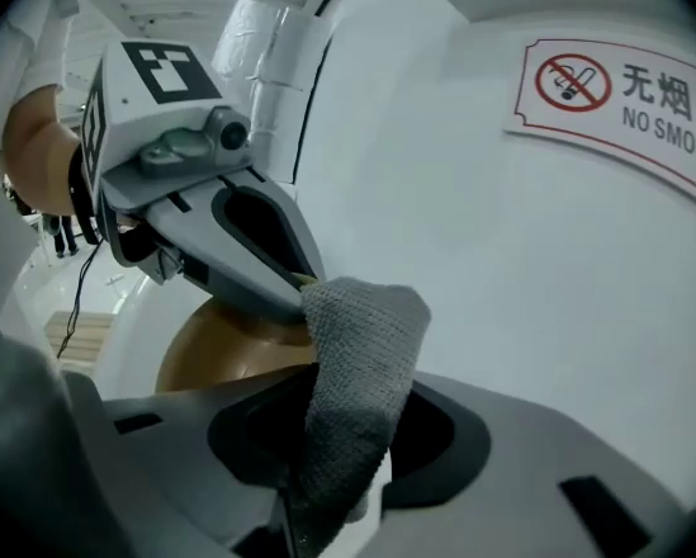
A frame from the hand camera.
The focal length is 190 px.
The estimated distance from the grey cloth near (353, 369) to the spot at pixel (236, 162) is fourteen centimetres.
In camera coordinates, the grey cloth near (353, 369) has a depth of seven centimetres.
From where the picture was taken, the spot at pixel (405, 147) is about twenty-one centimetres away.
